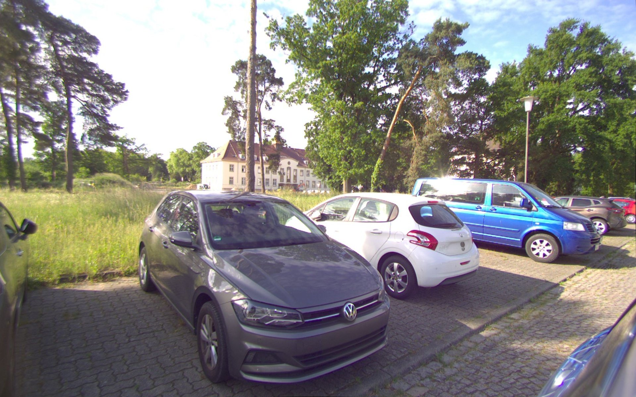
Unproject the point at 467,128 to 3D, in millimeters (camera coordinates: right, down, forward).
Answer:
(21786, -9058, 46634)

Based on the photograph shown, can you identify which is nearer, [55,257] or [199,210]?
[199,210]

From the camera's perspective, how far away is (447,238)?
466 centimetres

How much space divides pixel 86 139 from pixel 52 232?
132 feet

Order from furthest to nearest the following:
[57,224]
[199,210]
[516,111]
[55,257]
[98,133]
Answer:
[516,111]
[98,133]
[57,224]
[55,257]
[199,210]

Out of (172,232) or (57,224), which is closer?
(172,232)

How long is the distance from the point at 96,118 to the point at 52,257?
40717 mm

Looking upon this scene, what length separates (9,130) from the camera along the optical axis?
3737cm

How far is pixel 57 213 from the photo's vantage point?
860 centimetres

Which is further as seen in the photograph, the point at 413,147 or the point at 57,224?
the point at 413,147

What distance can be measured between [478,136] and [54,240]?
43969 millimetres

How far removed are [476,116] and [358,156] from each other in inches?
751

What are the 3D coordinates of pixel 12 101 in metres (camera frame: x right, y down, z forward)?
(-38.02, -11.31, 41.45)

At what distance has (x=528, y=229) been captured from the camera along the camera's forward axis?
26.6 feet

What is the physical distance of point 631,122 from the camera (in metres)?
43.3

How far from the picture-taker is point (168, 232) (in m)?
3.84

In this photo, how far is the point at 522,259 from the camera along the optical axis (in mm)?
7924

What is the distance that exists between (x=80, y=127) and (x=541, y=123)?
205ft

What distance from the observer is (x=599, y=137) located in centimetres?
4345

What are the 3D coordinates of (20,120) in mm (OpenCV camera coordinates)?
(-34604, -8401, 38763)

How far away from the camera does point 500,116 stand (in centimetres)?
4404

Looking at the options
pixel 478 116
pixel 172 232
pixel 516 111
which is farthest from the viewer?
pixel 478 116

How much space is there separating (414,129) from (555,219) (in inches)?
1208
